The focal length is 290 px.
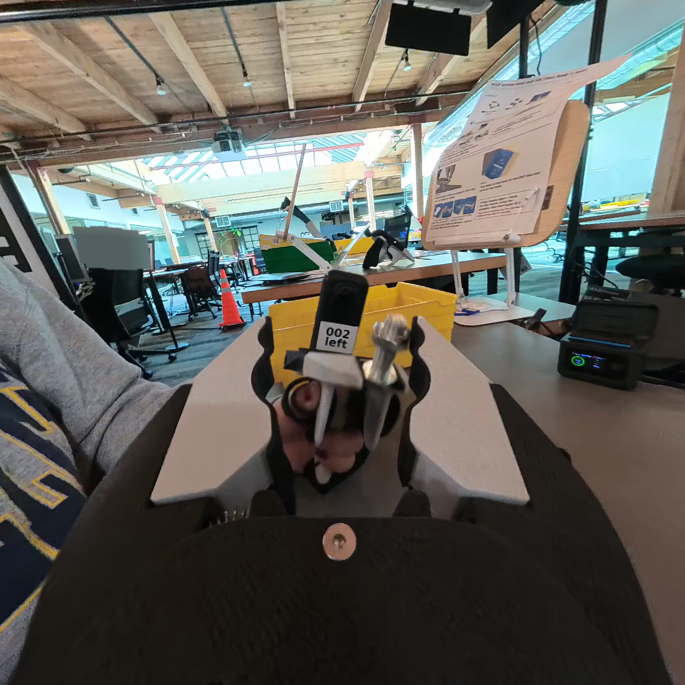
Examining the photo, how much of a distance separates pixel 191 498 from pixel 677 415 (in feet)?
1.401

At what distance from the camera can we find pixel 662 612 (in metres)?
0.151

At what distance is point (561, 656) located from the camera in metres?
0.038

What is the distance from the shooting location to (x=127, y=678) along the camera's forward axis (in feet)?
0.122

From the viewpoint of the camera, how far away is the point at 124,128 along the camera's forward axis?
192.07 inches

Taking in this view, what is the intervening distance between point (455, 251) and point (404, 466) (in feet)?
2.413

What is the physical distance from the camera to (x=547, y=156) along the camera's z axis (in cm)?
50.3

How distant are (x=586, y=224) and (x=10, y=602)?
238.9cm

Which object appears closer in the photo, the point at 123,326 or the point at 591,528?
the point at 591,528

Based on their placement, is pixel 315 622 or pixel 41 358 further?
pixel 41 358

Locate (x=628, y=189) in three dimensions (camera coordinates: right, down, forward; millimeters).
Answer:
(3334, -1778, 3351)

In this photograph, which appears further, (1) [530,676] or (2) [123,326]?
(2) [123,326]

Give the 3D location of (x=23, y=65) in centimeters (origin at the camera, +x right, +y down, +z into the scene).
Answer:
(-398.5, -346.3, 359.2)

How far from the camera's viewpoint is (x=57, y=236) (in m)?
1.776

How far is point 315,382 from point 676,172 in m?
3.083

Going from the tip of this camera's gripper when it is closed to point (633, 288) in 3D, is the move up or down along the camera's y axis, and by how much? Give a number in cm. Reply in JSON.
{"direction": "up", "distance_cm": 38.1}

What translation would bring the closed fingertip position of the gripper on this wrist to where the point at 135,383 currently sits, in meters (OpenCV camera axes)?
(-0.242, 0.061, 0.183)

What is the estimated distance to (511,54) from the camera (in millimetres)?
3915

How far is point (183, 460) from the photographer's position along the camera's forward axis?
6.8 centimetres

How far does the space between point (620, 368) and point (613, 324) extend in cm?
6.8

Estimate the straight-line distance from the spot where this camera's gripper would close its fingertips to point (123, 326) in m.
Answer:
2.638

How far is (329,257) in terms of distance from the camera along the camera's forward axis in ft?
3.765

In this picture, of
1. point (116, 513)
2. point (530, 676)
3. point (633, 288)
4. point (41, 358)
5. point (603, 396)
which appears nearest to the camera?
point (530, 676)

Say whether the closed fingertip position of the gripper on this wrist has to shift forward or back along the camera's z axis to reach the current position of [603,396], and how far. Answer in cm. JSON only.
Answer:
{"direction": "forward", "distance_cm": 17.4}

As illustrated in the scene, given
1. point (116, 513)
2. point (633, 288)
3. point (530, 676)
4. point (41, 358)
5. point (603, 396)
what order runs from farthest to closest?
point (633, 288), point (603, 396), point (41, 358), point (116, 513), point (530, 676)

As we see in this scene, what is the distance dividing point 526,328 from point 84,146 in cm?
736.6

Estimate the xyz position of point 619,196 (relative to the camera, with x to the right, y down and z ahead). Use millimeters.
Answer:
(3320, -1753, 3449)
